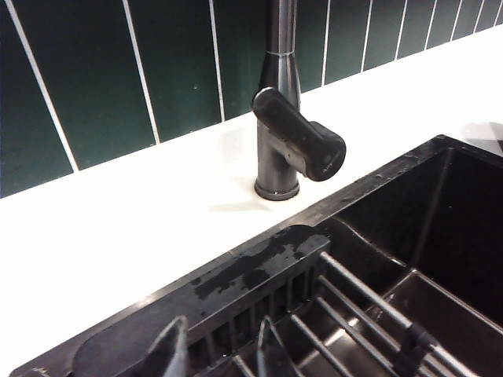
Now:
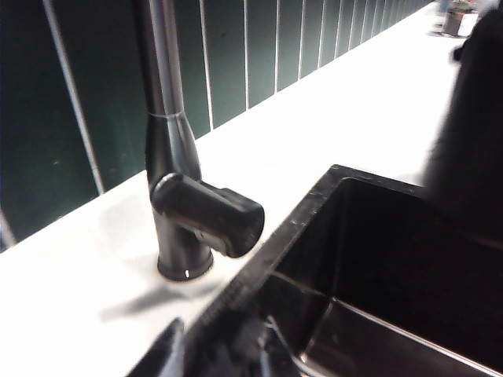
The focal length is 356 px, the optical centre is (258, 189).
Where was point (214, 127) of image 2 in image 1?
[326, 83]
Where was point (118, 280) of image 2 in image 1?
[223, 189]
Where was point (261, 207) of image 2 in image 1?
[342, 142]
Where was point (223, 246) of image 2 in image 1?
[304, 166]
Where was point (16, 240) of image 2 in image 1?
[160, 141]
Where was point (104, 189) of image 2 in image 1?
[226, 118]
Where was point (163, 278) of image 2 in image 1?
[257, 195]
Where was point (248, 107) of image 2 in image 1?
[363, 70]
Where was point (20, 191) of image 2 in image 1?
[169, 104]
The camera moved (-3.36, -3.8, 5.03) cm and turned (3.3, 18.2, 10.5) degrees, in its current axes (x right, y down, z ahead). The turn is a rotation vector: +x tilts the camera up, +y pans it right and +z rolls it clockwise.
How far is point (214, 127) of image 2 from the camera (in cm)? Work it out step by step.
Match in image 1: (326, 83)
Lens distortion: small
Corrected for the turn = (326, 83) rotated by (-3.3, -18.2, -10.5) degrees = (194, 105)
Shift in y = 105 - 127 = -22 px
Pixels from centre = 105 - 189 = -84 px
Depth = (focal length * move down - pixels from centre * move ahead) / shift = (356 * (-3.8) - (-84) * 5.03) / (-22) = (-1352.8 - (-422.52)) / (-22) = -930.28 / (-22) = 42.3 cm
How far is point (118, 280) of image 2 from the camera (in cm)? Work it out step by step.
Match in image 1: (223, 189)
Lens distortion: small
Corrected for the turn = (223, 189) rotated by (-3.3, -18.2, -10.5) degrees = (104, 228)
Shift in y = 228 - 280 = -52 px
Pixels from centre = 228 - 189 = 39 px
Depth = (focal length * move down - pixels from centre * move ahead) / shift = (356 * (-3.8) - 39 * 5.03) / (-52) = (-1352.8 - 196.17) / (-52) = -1548.97 / (-52) = 29.8 cm
